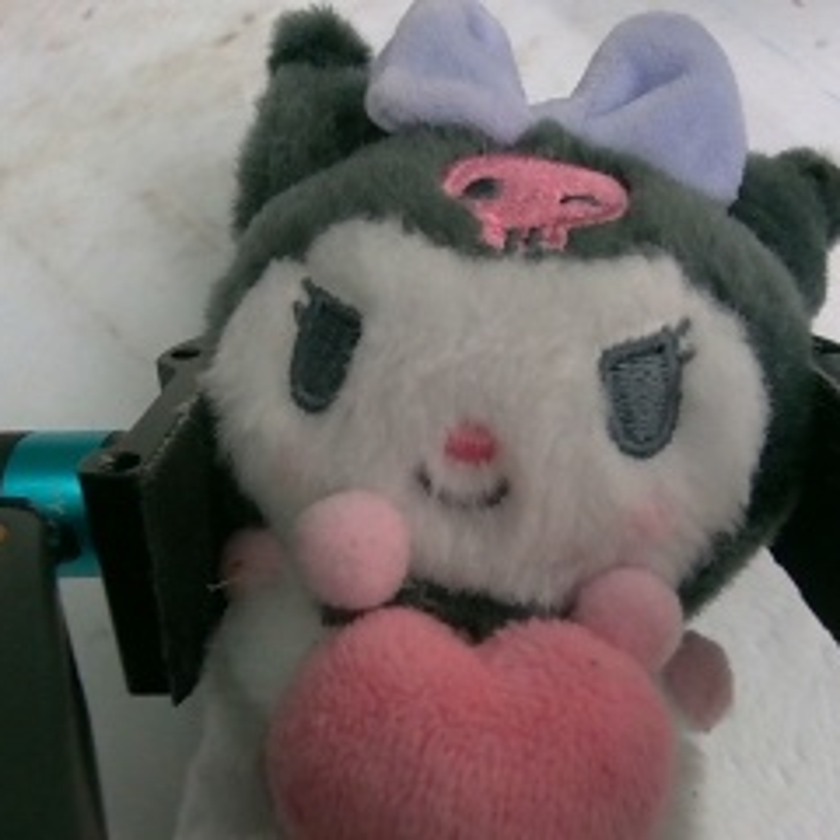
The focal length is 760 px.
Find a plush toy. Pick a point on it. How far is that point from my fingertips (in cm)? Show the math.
Where the fingertips would meet: at (495, 478), depth: about 11.2 cm
Plush toy: at (516, 302), depth: about 7.5 cm
Forward = object depth - fingertip depth = 7.5 - 11.2 = -3.7 cm
Right of the fingertips: about -0.1 cm
Down from the fingertips: about -2.0 cm
Straight-line distance = sqrt(forward^2 + right^2 + down^2) = sqrt((-3.7)^2 + (-0.1)^2 + (-2.0)^2) = 4.2 cm
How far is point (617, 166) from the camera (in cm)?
8.6
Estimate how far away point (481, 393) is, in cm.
7.4
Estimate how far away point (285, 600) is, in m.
0.078
